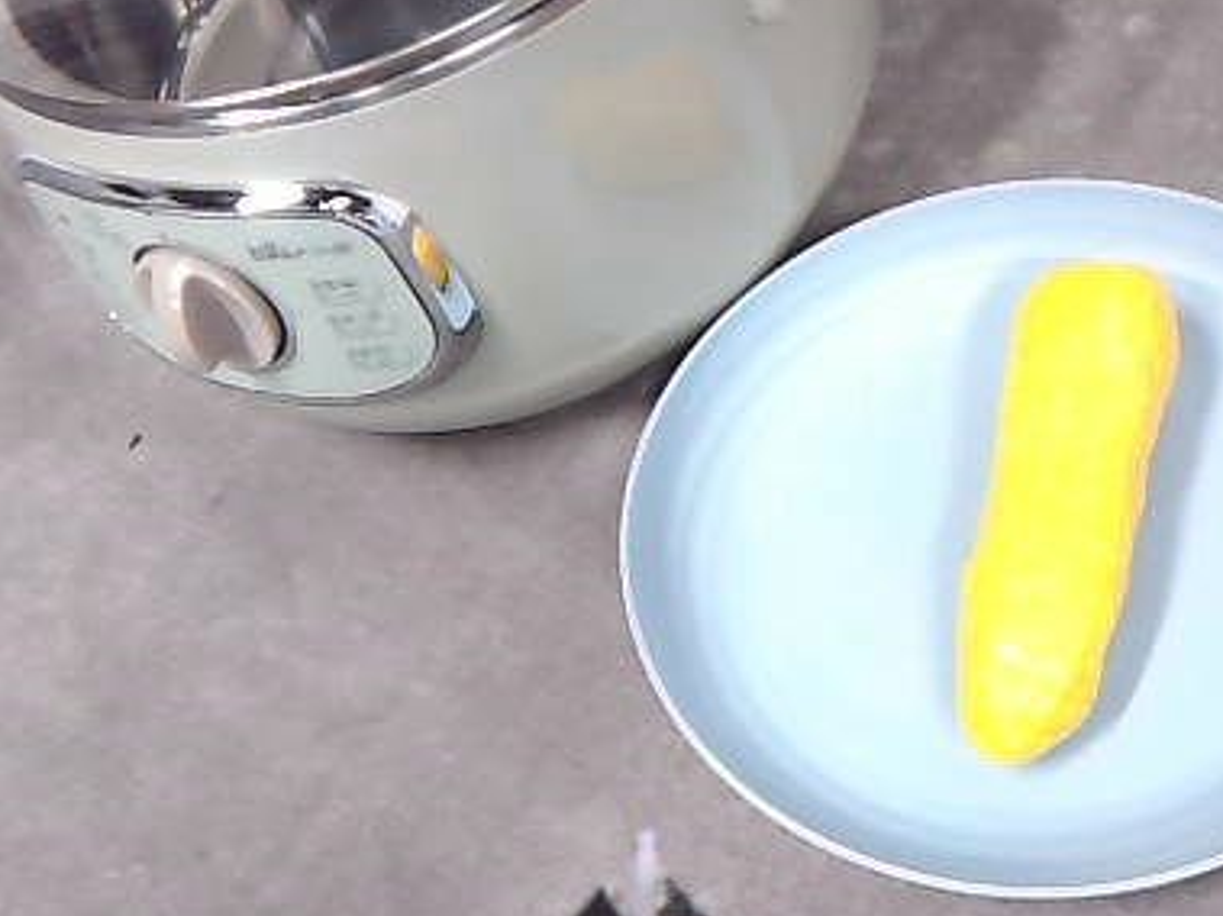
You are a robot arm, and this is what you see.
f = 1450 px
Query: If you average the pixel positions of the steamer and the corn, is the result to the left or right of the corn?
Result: Left.
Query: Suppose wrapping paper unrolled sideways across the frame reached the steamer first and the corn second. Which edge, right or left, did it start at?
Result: Left.
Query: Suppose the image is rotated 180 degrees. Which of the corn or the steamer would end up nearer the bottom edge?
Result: The steamer.
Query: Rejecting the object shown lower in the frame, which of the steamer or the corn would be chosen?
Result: The steamer.
